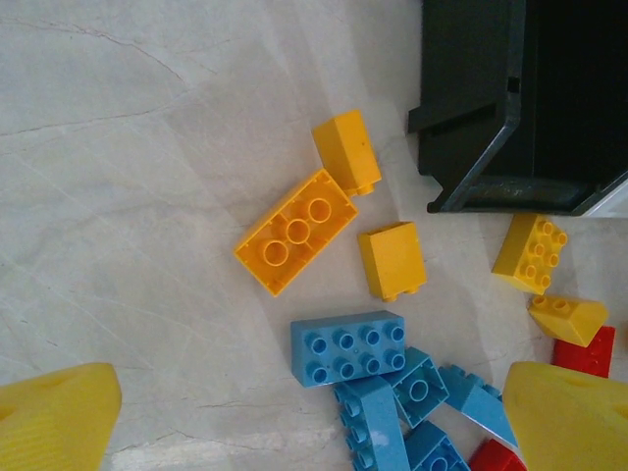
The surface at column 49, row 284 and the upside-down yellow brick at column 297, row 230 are 12.0 cm apart.
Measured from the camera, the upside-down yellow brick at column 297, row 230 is 20.1 cm away.
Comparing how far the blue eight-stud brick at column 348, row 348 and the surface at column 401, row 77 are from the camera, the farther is the surface at column 401, row 77.
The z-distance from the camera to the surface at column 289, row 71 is 21.4 cm.
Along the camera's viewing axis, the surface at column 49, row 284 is 17.8 cm out.
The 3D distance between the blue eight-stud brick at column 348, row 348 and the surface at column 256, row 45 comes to 17.1 cm.
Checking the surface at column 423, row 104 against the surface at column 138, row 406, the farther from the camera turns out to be the surface at column 423, row 104.
